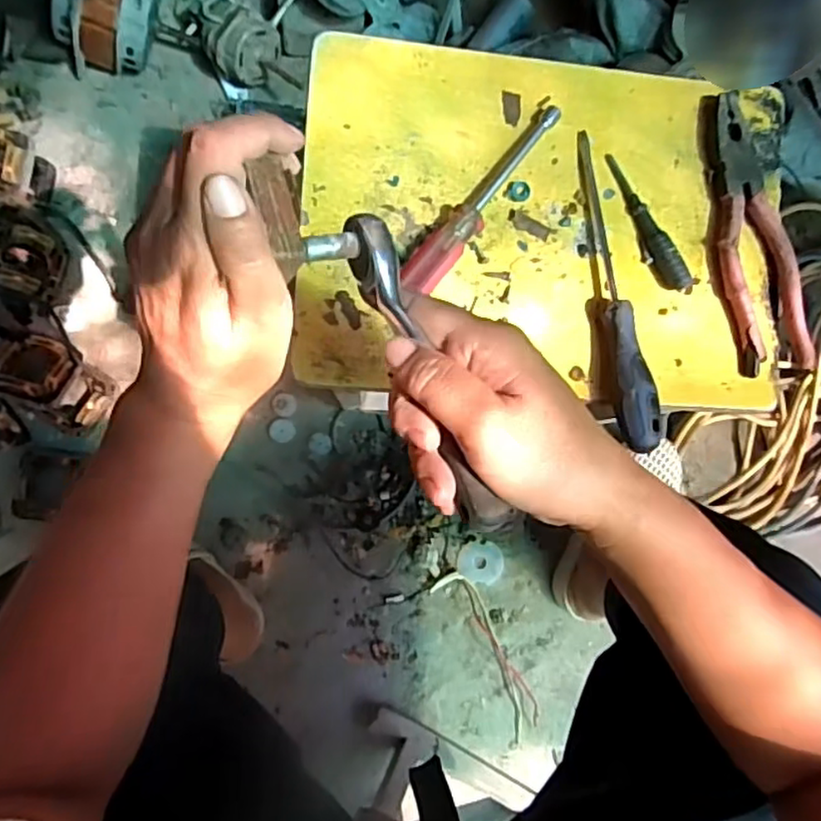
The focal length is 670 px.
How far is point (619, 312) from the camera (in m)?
0.433
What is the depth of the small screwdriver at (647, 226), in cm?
45.9
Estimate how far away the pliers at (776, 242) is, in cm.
46.4
